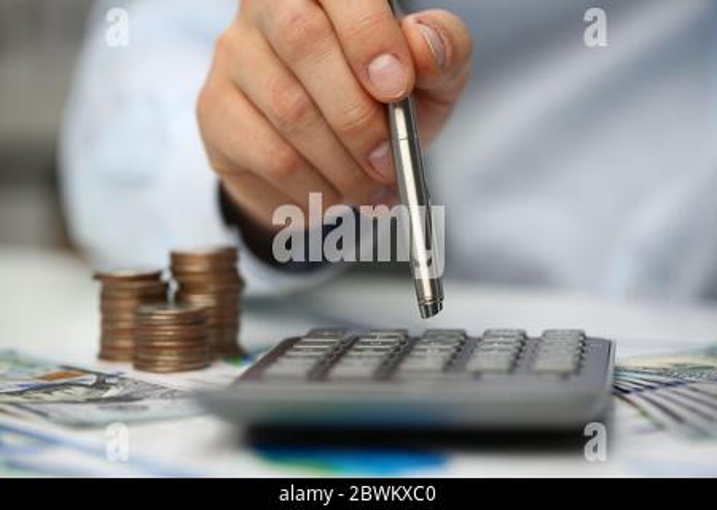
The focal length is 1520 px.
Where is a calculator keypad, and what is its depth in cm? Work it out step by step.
Location: (424, 356)
Edges: (262, 368), (583, 349)
Size in the image = √((583 − 262)² + (368 − 349)²) = 322 px
Physical size ≈ 10.3 cm
Distance from the camera = focal length × physical size ÷ size in the image = 1520 × 10.3 ÷ 322 = 48.6 cm
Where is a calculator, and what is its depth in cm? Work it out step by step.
Location: (426, 380)
Edges: (203, 399), (611, 376)
Size in the image = √((611 − 203)² + (399 − 376)²) = 409 px
Physical size ≈ 12.1 cm
Distance from the camera = focal length × physical size ÷ size in the image = 1520 × 12.1 ÷ 409 = 45.0 cm
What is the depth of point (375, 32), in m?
0.54
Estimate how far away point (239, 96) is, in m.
0.60
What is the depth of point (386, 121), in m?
0.56
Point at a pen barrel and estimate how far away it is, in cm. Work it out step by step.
Location: (416, 207)
Edges: (400, 102), (434, 314)
Size in the image = √((434 − 400)² + (314 − 102)²) = 215 px
Physical size ≈ 7.6 cm
Distance from the camera = focal length × physical size ÷ size in the image = 1520 × 7.6 ÷ 215 = 53.7 cm
